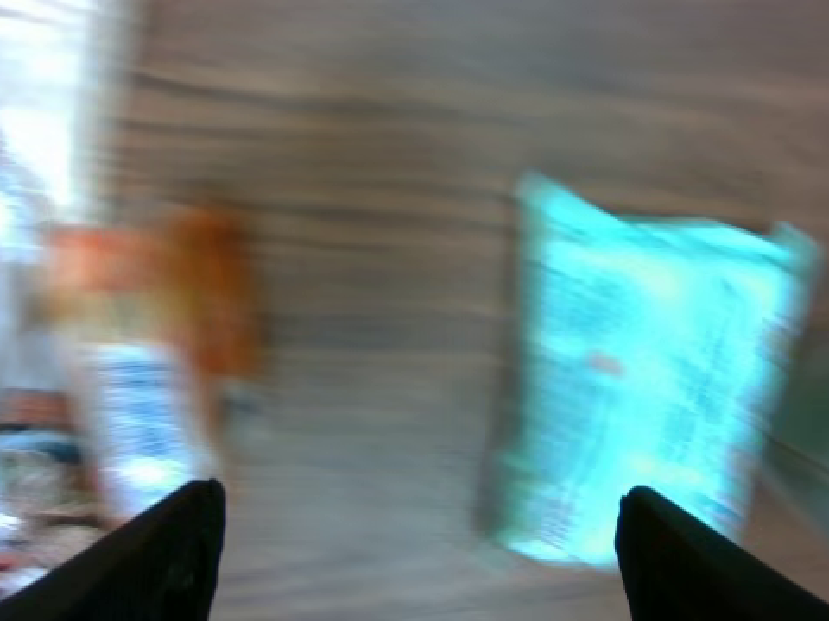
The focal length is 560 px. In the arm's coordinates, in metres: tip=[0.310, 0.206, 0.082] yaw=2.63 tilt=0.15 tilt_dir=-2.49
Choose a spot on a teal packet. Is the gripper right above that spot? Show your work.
Teal packet: pixel (662, 301)
Spot straight below the gripper: (409, 338)
Gap right in the picture ~ 0.079 m
Gap up in the picture ~ 0.014 m
Picture right, in the arm's axes = (cos(yaw), sin(yaw)) = (cos(2.63), sin(2.63)) = (-0.872, 0.490)
Picture up, in the arm's axes = (-sin(yaw), cos(yaw)) = (-0.490, -0.872)
Move = gap right * picture right + gap up * picture up = 0.079 * (-0.872, 0.490) + 0.014 * (-0.490, -0.872) = (-0.076, 0.027) m
Goal = tip + move = (0.310, 0.206) + (-0.076, 0.027) = (0.234, 0.233) m
Distance to move = sqrt((-0.076)**2 + 0.027**2) = 0.081 m
Lined up (within 0.02 m)? 0.081 >= 0.02, so no
